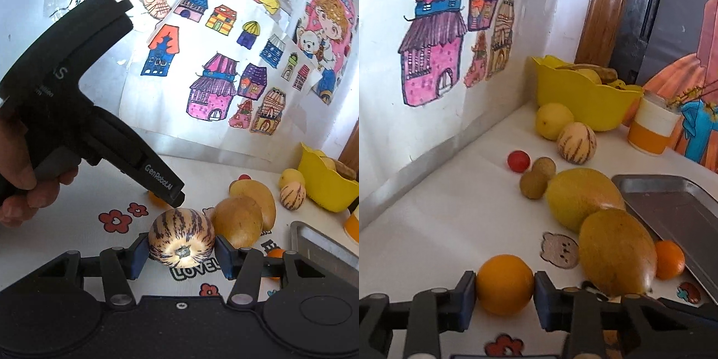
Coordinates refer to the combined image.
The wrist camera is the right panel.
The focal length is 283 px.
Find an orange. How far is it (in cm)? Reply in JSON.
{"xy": [505, 285], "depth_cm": 13.6}
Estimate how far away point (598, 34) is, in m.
0.50
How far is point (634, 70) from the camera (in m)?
0.70
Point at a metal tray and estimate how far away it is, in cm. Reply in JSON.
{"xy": [689, 221], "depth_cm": 31.0}
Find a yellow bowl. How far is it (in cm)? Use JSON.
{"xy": [579, 99], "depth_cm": 41.6}
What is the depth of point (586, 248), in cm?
18.2
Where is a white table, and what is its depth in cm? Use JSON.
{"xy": [411, 236], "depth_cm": 19.4}
